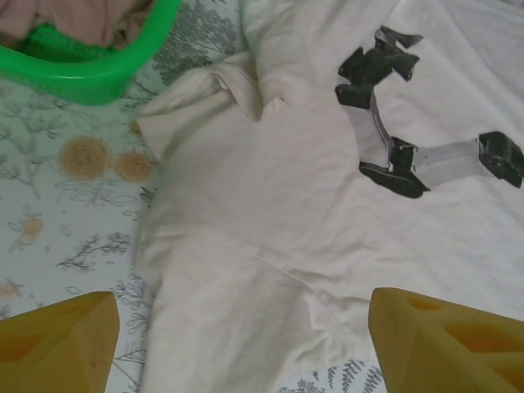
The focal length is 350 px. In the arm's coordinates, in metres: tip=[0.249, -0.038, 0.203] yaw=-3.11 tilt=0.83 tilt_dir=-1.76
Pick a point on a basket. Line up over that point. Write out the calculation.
Basket: pixel (62, 67)
Going straight down, the gripper lands at: (185, 307)
Error right in the image: about -0.088 m
Error up in the image: about 0.138 m
Image right, in the arm's axes = (cos(yaw), sin(yaw)) = (cos(-3.11), sin(-3.11)) = (-1.000, -0.032)
Image up, in the arm's axes = (-sin(yaw), cos(yaw)) = (0.032, -1.000)
Move = error right * image right + error up * image up = -0.088 * (-1.000, -0.032) + 0.138 * (0.032, -1.000) = (0.092, -0.135) m
New position = tip + move = (0.249, -0.038) + (0.092, -0.135) = (0.341, -0.173) m
Distance to move = sqrt(0.092^2 + (-0.135)^2) = 0.163 m
Lined up before moving (within 0.02 m)? 0.163 >= 0.02, so no
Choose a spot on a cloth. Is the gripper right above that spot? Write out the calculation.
Cloth: pixel (269, 243)
Going straight down, the gripper lands at: (185, 307)
Error right in the image: about 0.068 m
Error up in the image: about 0.051 m
Image right, in the arm's axes = (cos(yaw), sin(yaw)) = (cos(-3.11), sin(-3.11)) = (-1.000, -0.032)
Image up, in the arm's axes = (-sin(yaw), cos(yaw)) = (0.032, -1.000)
Move = error right * image right + error up * image up = 0.068 * (-1.000, -0.032) + 0.051 * (0.032, -1.000) = (-0.066, -0.053) m
New position = tip + move = (0.249, -0.038) + (-0.066, -0.053) = (0.183, -0.091) m
Distance to move = sqrt((-0.066)^2 + (-0.053)^2) = 0.085 m
Lined up (within 0.02 m)? 0.085 >= 0.02, so no
